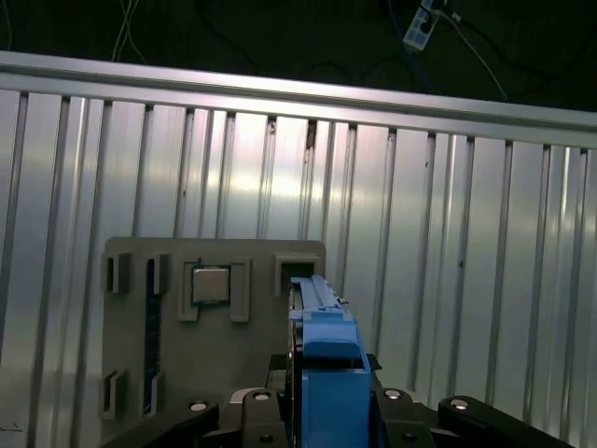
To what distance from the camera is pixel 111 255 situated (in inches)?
12.74

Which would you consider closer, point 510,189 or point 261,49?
point 510,189

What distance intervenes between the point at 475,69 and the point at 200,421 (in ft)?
4.68

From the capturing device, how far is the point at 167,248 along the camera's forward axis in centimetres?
34.6

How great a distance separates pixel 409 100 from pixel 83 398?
0.43 metres

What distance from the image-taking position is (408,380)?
0.36m

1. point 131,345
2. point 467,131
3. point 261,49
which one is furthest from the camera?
point 261,49

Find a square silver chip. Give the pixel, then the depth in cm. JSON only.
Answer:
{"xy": [209, 284], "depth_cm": 34.0}

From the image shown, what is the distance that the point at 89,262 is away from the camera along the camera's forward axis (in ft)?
1.16

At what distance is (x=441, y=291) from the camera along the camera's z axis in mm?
367

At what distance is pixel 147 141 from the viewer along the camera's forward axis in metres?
0.36

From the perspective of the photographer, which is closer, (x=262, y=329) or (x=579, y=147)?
(x=262, y=329)

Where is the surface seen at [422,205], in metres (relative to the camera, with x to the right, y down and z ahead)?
(0.127, -0.023, 0.372)

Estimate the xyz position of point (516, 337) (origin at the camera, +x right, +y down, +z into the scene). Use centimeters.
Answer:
(22.1, 11.0, 36.8)

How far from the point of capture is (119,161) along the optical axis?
358 millimetres

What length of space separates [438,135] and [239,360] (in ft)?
0.96

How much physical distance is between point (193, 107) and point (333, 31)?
102.1cm

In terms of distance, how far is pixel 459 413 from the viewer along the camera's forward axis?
0.348 feet
